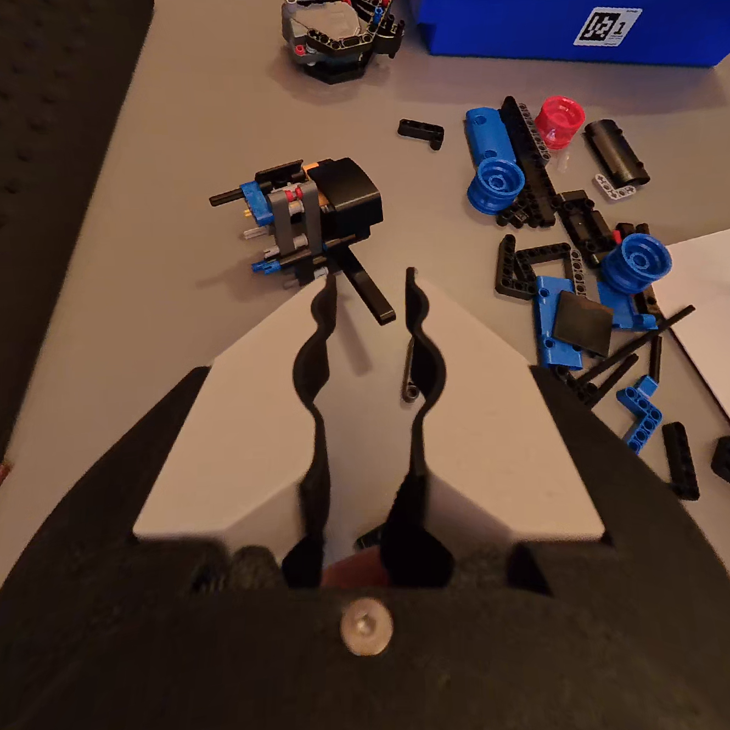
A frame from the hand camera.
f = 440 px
From the camera, how far is the spot at column 646, row 145? Report lengths in m. Answer in a sentence. -> Measured from the camera, the spot at column 646, row 145 is 0.319 metres away.
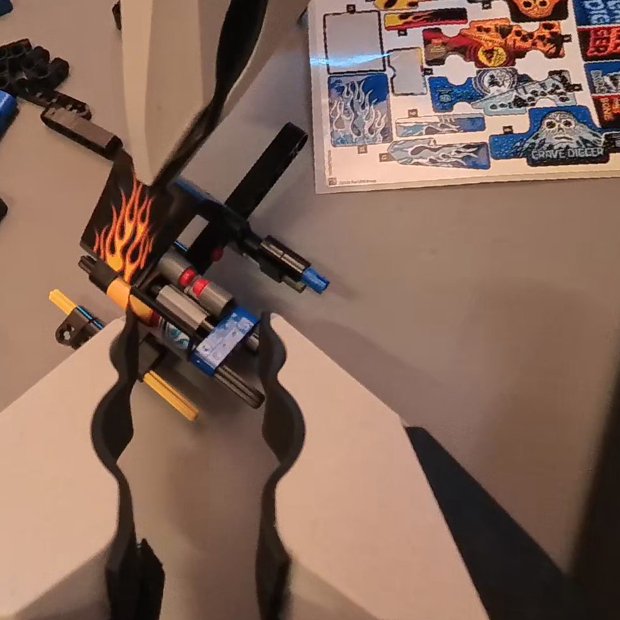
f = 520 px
From the camera, how far is the spot at column 310, row 581? Report lengths in m. Answer in a sentence. -> Measured from the camera, the spot at column 310, row 581 is 0.065 metres away.
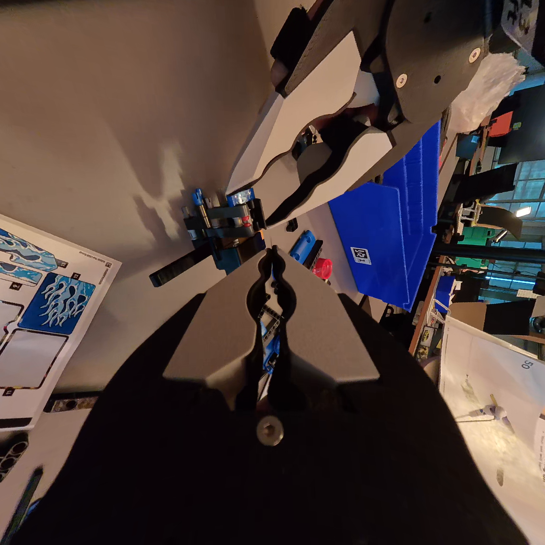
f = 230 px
From the camera, how far is the spot at column 171, row 140? Report lengths in m. Answer in a sentence. -> Measured from the camera, the spot at column 171, row 140 is 0.171 metres away.
